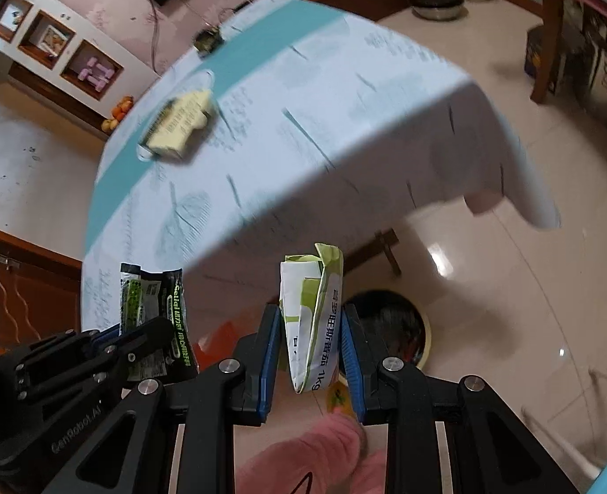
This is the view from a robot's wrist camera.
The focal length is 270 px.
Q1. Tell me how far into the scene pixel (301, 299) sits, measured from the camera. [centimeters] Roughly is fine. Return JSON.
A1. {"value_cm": 11}

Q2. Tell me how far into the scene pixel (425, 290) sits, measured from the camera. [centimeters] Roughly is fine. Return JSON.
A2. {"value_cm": 82}

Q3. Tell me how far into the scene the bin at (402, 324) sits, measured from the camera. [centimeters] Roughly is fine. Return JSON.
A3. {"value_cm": 67}

